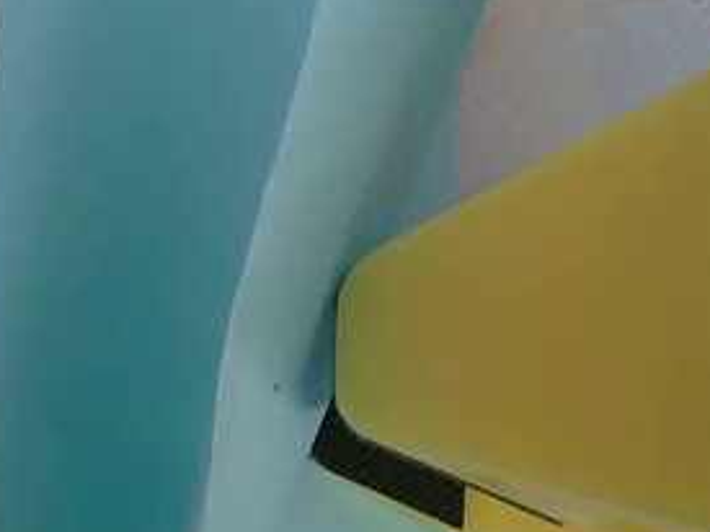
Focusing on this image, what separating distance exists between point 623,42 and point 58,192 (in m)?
0.19

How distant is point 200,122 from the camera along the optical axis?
12.4 centimetres

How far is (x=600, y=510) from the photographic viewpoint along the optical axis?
0.256ft

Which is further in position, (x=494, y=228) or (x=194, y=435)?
(x=194, y=435)

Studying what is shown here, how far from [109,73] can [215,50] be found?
2.0 centimetres

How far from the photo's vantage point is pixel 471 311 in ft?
0.28

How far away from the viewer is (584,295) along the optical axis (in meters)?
0.08

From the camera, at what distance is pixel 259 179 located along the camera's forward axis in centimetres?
13.1

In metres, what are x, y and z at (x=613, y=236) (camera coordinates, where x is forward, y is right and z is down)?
(0.078, 0.018, -0.002)

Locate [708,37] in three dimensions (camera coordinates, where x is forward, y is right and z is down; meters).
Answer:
(0.330, 0.100, -0.065)

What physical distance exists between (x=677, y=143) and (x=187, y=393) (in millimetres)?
58

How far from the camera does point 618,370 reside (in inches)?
2.96

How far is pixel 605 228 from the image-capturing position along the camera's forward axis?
0.257 ft

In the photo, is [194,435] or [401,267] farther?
[194,435]

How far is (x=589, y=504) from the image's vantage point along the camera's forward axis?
77 mm

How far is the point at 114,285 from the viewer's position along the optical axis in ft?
0.35

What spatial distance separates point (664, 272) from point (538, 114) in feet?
0.46

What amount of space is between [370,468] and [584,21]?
5.82 inches

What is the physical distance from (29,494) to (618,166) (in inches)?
2.28

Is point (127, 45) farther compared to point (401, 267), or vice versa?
point (127, 45)

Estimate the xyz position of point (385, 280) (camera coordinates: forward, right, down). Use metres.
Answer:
(0.091, 0.002, 0.001)
